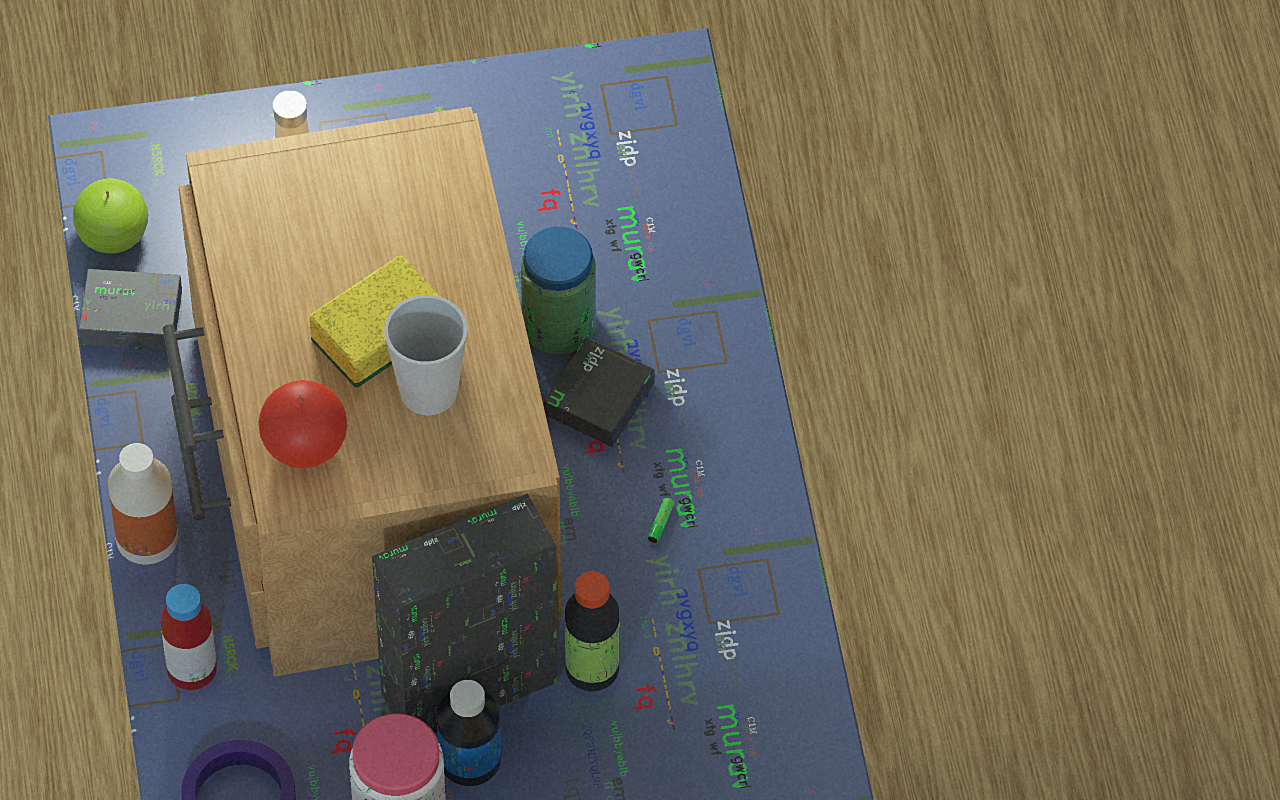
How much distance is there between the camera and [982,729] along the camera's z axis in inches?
239.01

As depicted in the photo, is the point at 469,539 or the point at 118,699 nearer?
the point at 469,539

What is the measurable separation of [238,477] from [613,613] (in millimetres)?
353

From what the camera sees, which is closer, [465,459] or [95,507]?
[465,459]

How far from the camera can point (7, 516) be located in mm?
6207

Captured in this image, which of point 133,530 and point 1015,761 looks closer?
point 133,530

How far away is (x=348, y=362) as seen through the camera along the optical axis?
191.33 inches

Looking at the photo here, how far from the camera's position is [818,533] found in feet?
20.345

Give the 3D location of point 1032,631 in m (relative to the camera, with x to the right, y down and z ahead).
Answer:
(0.430, 0.253, 6.136)

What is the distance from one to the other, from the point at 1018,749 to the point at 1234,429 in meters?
0.482

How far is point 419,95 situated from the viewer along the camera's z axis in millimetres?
5352

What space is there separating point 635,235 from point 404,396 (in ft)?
1.579

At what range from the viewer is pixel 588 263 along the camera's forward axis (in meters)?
5.105

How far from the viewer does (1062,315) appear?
635.6 cm

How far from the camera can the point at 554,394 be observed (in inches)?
202.49

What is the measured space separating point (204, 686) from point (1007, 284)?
163.8 cm

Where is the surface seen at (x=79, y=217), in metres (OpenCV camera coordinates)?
(-0.521, -0.170, 5.215)
